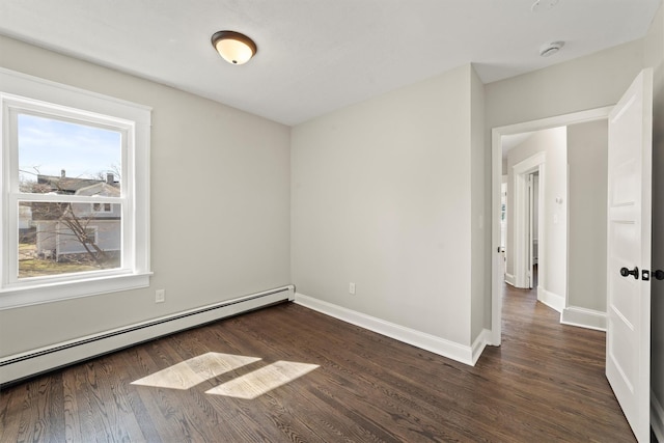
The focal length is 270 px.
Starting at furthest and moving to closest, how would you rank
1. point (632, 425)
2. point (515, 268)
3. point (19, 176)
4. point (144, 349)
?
point (515, 268), point (144, 349), point (19, 176), point (632, 425)

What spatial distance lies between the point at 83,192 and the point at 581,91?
446 centimetres

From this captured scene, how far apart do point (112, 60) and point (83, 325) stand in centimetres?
233

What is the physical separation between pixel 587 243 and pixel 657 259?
1.62 meters

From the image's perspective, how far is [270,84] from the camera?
2803 mm

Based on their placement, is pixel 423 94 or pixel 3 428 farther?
pixel 423 94

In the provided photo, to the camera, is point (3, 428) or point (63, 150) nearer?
point (3, 428)

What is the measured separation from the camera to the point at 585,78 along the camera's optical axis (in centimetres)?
227

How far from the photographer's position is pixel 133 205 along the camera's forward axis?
2686 millimetres

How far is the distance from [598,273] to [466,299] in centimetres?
197

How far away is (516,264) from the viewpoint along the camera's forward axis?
4945 millimetres

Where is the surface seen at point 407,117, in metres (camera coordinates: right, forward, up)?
(0.78, 2.80, 1.07)

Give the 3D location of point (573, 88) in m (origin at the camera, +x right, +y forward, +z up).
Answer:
(2.06, 2.32, 1.14)

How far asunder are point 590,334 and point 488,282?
1363 mm

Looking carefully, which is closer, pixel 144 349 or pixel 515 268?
pixel 144 349

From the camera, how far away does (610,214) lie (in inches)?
81.4

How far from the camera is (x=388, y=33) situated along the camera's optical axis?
6.59 ft

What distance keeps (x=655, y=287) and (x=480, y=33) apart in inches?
83.3

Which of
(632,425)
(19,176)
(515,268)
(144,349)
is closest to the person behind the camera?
(632,425)

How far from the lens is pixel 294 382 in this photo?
210 centimetres

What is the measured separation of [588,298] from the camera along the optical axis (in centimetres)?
314

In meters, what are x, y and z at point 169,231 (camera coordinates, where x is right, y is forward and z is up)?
(-1.75, 2.92, -0.11)

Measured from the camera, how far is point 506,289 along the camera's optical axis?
4730 mm
